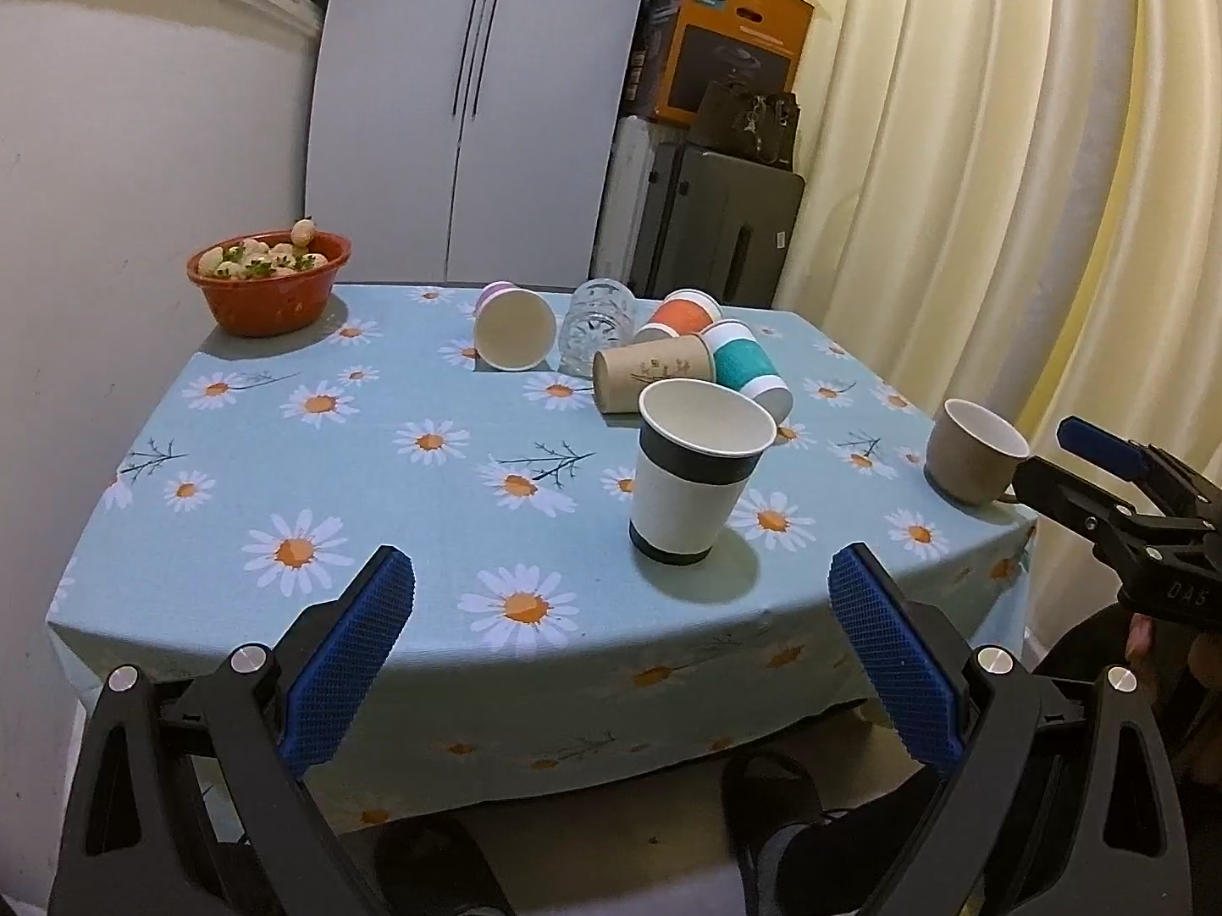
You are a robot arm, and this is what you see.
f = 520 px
1. Not the length, the width: how wide is the black-banded paper cup at 676,471?
5.9 cm
2. The black-banded paper cup at 676,471 or the beige mug at 972,460: which one is farther away from the camera?
the beige mug
3. From the image, estimate how long the black-banded paper cup at 676,471 really is.
10.6 cm
4. Say the depth of the teal-banded cup at 742,364.
43.7 cm
